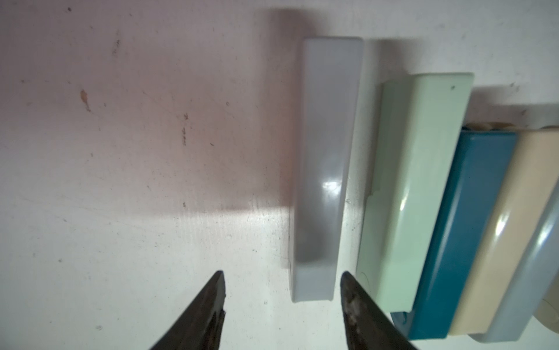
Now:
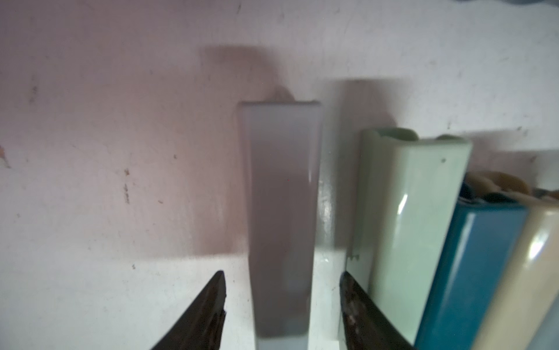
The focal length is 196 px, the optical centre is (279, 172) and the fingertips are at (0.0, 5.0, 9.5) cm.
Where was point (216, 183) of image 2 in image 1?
[260, 128]
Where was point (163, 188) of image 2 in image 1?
[215, 132]
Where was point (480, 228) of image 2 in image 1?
[478, 153]
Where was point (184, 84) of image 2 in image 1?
[239, 40]
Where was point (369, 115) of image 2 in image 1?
[389, 70]
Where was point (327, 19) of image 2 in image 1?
out of view
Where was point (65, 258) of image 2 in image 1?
[127, 195]
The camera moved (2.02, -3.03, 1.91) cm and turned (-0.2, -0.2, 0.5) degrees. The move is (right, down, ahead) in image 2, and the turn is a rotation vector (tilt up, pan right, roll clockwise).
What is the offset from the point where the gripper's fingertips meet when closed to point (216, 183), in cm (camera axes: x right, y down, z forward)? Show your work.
Match in image 1: (260, 128)
Lens distortion: small
Corrected for the turn = (260, 128) rotated by (0.2, 0.2, -0.5) degrees = (260, 127)
Parallax in y = 127 − 183 = -56 px
Pixels from centre = 127 − 172 = -45 px
Depth = (focal length × move down − pixels from centre × move ahead) ÷ parallax = (196 × (-3.03) − (-45) × 1.91) ÷ (-56) = (-593.88 − (-85.95)) ÷ (-56) = -507.93 ÷ (-56) = 9.1 cm
Right of the camera = (x − centre x) × depth ÷ focal length = (216 − 279) × 9.1 ÷ 196 = -2.9 cm
Down from the camera = (y − centre y) × depth ÷ focal length = (183 − 172) × 9.1 ÷ 196 = 0.5 cm
Offset = (right, down, depth) − fingertips = (-2.9, 0.5, 9.1) − (0.0, 5.0, 9.5) = (-2.9, -4.5, -0.4) cm
Between the fingers? no
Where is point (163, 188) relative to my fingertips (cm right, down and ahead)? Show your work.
Match in image 1: (215, 132)
Lens distortion: small
Corrected for the turn = (215, 132) rotated by (0.2, 0.2, -0.5) degrees = (215, 132)
Parallax in y = 132 − 188 = -56 px
Pixels from centre = 132 − 172 = -40 px
Depth = (focal length × move down − pixels from centre × move ahead) ÷ parallax = (196 × (-3.03) − (-40) × 1.91) ÷ (-56) = (-593.88 − (-76.4)) ÷ (-56) = -517.48 ÷ (-56) = 9.2 cm
Right of the camera = (x − centre x) × depth ÷ focal length = (163 − 279) × 9.2 ÷ 196 = -5.4 cm
Down from the camera = (y − centre y) × depth ÷ focal length = (188 − 172) × 9.2 ÷ 196 = 0.8 cm
Offset = (right, down, depth) − fingertips = (-5.4, 0.8, 9.2) − (0.0, 5.0, 9.5) = (-5.4, -4.2, -0.3) cm
Between the fingers? no
